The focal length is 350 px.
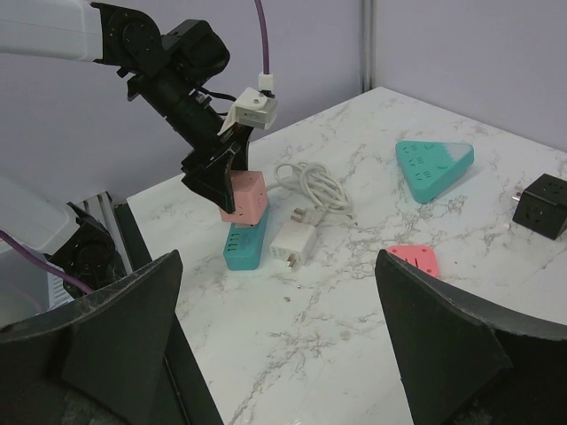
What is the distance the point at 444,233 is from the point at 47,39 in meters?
0.540

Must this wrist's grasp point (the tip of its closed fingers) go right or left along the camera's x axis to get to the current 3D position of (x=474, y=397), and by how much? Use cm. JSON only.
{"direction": "right", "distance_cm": 4.3}

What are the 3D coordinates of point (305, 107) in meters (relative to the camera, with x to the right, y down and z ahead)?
(0.061, -0.278, 0.911)

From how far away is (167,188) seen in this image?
725 mm

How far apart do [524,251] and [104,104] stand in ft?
2.466

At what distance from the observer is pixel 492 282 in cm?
44.3

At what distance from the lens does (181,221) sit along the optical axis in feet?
2.080

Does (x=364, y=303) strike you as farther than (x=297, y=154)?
No

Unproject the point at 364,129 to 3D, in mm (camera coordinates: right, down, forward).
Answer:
(185, -187, 776)

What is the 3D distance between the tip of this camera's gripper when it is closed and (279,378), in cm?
29.8

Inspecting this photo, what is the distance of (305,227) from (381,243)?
0.117 meters

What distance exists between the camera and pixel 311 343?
421mm

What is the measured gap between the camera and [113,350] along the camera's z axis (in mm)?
92

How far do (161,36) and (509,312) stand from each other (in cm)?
46.8

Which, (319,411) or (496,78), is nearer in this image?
(319,411)

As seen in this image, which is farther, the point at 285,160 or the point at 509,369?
the point at 285,160

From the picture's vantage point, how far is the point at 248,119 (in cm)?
41.0

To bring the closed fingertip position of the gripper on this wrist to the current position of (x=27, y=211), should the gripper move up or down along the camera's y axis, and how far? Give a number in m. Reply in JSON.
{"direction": "up", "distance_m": 0.023}

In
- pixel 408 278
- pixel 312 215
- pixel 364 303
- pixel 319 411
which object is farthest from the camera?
pixel 312 215

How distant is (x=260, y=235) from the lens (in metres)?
0.544

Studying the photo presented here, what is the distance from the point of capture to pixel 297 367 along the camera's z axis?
0.402 metres

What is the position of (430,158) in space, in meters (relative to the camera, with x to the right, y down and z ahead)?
(0.256, -0.096, 0.597)

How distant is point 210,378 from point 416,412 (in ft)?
1.159

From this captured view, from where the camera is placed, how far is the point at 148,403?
4.48 inches

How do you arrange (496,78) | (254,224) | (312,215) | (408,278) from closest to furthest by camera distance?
(408,278), (254,224), (312,215), (496,78)

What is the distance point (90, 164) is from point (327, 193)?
1.602ft

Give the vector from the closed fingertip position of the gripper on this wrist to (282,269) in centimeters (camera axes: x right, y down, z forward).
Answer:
(0.2, 6.3, 36.5)
